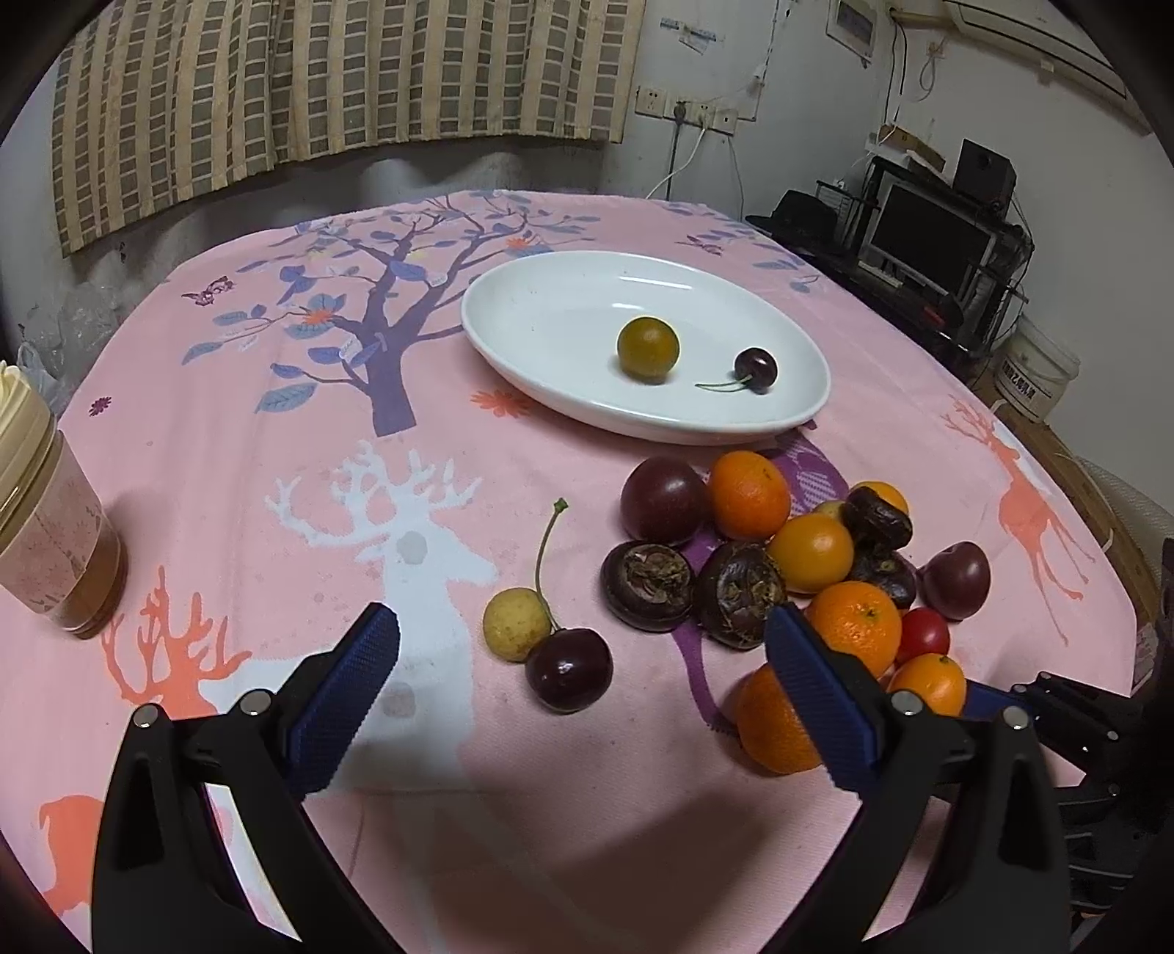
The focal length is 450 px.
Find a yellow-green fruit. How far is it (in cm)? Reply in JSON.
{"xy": [646, 346], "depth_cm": 25.5}
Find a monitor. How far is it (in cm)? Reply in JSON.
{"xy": [924, 235], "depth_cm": 97.5}
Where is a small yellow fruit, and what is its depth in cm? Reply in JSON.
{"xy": [515, 624], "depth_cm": 14.6}
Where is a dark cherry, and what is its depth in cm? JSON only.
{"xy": [756, 368], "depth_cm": 27.7}
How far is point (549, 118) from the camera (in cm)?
72.3
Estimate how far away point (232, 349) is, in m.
0.27
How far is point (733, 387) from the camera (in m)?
0.29
